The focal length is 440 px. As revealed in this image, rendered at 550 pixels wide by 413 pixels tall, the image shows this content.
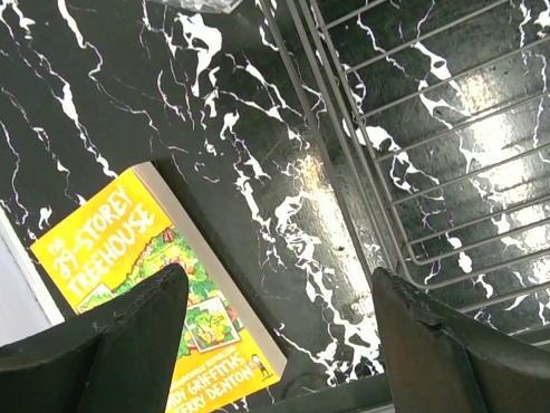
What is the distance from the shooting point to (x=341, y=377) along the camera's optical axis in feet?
1.149

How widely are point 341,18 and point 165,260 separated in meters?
0.216

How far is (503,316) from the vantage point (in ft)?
1.014

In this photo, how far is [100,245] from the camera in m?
0.347

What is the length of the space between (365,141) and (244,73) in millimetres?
100

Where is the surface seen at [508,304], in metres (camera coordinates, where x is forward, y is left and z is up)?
(0.307, -0.169, -0.071)

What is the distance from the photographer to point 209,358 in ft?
1.137

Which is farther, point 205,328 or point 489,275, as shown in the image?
point 205,328

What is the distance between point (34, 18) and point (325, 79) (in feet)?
0.774

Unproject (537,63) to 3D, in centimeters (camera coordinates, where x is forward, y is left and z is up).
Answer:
(27.1, -16.6, 9.1)

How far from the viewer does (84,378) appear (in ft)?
0.234

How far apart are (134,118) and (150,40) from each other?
0.060 meters

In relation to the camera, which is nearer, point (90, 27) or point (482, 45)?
point (482, 45)

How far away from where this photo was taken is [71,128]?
35.9cm

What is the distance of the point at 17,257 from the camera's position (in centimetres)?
42.8

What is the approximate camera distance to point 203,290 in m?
0.334

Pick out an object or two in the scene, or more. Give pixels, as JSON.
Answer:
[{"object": "orange book", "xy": [137, 276]}]
